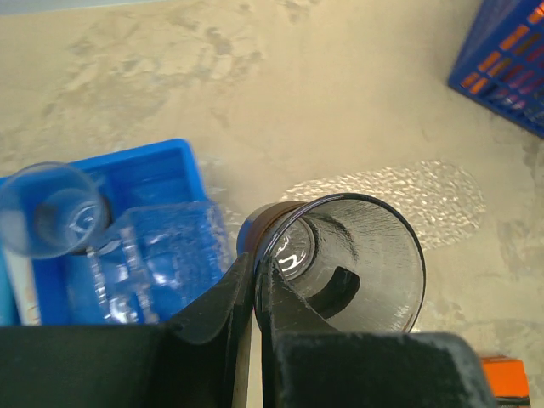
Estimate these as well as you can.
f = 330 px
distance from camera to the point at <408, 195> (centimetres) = 44
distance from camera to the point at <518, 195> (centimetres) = 46
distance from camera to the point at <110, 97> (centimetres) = 42
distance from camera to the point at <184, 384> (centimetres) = 4
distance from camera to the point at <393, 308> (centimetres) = 16
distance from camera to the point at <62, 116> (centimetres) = 41
